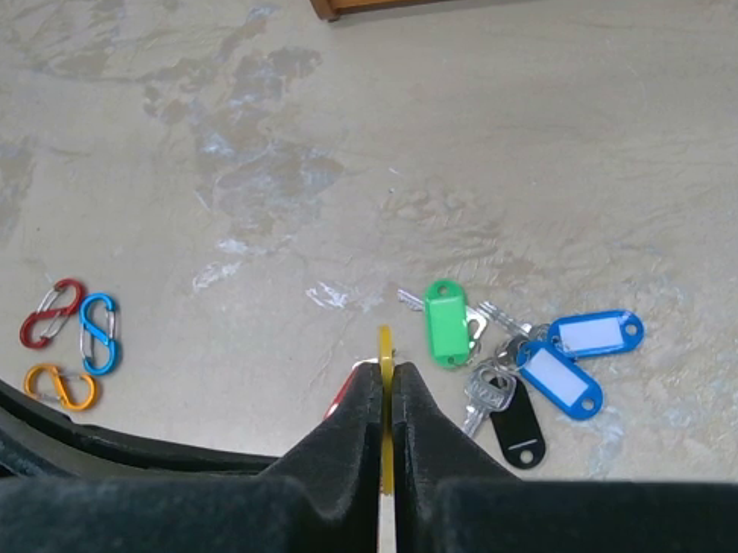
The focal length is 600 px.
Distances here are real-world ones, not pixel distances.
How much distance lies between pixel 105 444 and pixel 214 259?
243 millimetres

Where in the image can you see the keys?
[489,388]

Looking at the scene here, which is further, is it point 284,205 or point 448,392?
point 284,205

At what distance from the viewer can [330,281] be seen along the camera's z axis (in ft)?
1.137

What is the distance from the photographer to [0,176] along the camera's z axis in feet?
1.412

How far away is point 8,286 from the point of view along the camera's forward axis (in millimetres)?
400

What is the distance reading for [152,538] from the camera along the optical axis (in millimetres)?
32

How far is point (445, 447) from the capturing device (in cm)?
9.0

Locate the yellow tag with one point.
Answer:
(384, 347)

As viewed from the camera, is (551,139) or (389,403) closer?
(389,403)

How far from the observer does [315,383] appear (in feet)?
1.083

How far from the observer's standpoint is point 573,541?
31 mm

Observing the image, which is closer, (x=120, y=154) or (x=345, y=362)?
(x=345, y=362)

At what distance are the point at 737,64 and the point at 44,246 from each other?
1.436ft

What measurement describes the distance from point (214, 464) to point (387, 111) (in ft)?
0.888

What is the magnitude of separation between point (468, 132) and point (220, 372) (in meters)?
0.201

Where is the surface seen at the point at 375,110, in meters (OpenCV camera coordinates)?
(0.005, -0.102, 0.374)

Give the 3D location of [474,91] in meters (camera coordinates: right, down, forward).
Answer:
(0.064, -0.110, 0.362)

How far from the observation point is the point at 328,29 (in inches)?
15.79
